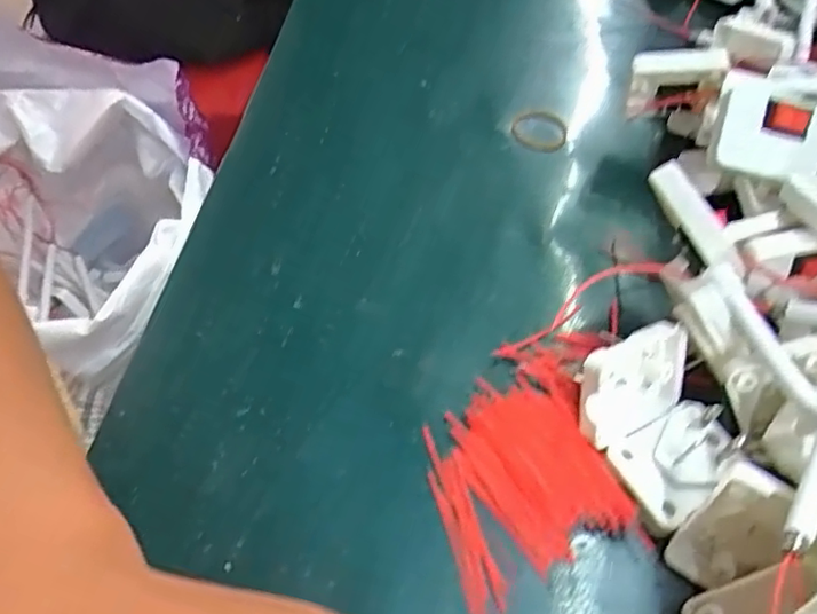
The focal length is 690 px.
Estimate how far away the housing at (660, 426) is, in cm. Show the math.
Endpoints: (601, 347), (684, 522)
Real span ≈ 7.3 cm
Span in pixels = √((684 - 601)² + (522 - 347)²) = 194 px
Depth = focal length × real span / span in pixels = 690 × 7.3 / 194 = 26.0 cm
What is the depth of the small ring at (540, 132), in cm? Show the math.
Endpoints: (509, 131), (567, 131)
Real span ≈ 3.2 cm
Span in pixels = 567 - 509 = 58 px
Depth = focal length × real span / span in pixels = 690 × 3.2 / 58 = 38.1 cm
